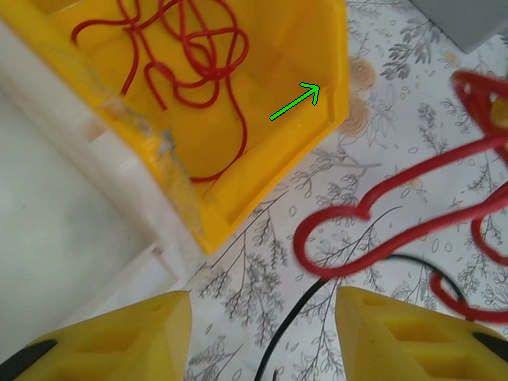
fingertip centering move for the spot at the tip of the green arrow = right by 3 cm, then up by 5 cm
